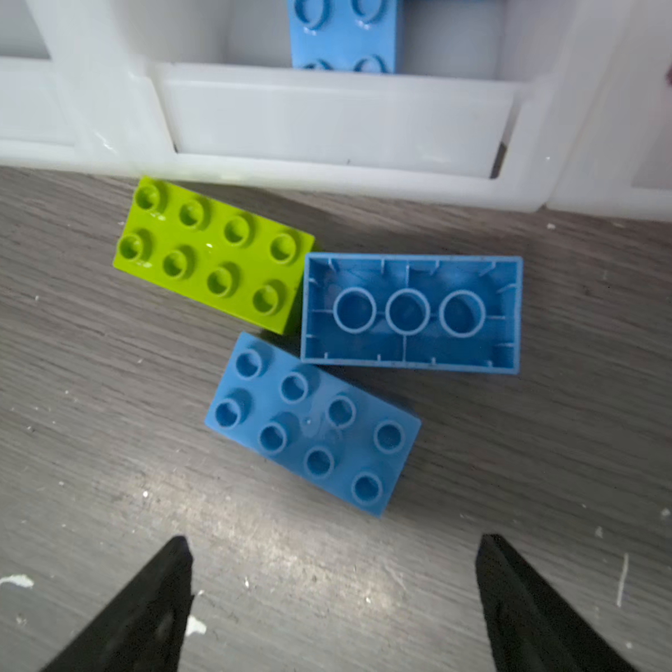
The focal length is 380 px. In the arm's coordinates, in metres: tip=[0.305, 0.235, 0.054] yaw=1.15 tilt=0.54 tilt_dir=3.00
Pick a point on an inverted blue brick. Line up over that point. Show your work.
Inverted blue brick: pixel (412, 314)
Going straight down, the gripper lands at: (347, 513)
Offset right in the picture ≈ 0.021 m
Offset up in the picture ≈ 0.059 m
Picture right, in the arm's axes = (cos(yaw), sin(yaw)) = (cos(1.15), sin(1.15)) = (0.408, 0.913)
Picture up, in the arm's axes = (-sin(yaw), cos(yaw)) = (-0.913, 0.408)
Move = offset right × picture right + offset up × picture up = 0.021 × (0.408, 0.913) + 0.059 × (-0.913, 0.408) = (-0.045, 0.043) m
Goal = tip + move = (0.305, 0.235) + (-0.045, 0.043) = (0.260, 0.278) m
Distance to move = √((-0.045)² + 0.043²) = 0.062 m
Lined up before moving (within 0.02 m)? 0.062 ≥ 0.02, so no
